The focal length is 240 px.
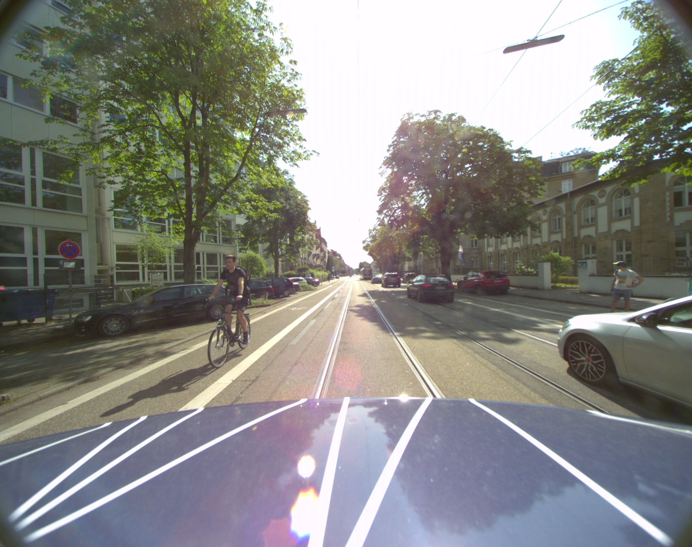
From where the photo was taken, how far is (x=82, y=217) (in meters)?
12.6

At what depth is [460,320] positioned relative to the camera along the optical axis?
8254mm

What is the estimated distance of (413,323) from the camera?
26.3 ft

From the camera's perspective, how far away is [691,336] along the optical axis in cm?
229

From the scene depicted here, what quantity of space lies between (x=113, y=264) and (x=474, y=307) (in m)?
22.5

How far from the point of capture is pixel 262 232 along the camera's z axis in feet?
66.6

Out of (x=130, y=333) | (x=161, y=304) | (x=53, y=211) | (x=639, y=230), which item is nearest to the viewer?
(x=130, y=333)

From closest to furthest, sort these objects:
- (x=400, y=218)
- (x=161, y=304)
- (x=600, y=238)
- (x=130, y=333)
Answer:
(x=130, y=333), (x=161, y=304), (x=600, y=238), (x=400, y=218)

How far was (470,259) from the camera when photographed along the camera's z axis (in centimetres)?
4467

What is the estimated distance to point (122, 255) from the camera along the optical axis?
2516 centimetres

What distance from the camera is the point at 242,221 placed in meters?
32.0

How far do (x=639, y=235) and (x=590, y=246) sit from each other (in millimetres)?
3583

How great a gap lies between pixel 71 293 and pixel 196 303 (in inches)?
359

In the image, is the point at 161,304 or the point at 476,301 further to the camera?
the point at 476,301

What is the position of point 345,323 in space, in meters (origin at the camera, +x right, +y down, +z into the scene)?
(-0.06, 1.63, 8.32)

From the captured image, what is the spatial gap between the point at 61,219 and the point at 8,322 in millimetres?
5994

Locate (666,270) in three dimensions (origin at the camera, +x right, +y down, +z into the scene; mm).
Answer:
(19893, -377, 15141)

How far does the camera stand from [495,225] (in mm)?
18514

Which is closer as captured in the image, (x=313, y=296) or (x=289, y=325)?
(x=289, y=325)

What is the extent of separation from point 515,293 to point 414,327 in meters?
12.8

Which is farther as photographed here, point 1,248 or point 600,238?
point 600,238

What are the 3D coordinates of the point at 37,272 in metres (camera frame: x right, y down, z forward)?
(-14.42, -0.16, 11.30)

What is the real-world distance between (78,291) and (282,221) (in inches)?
623
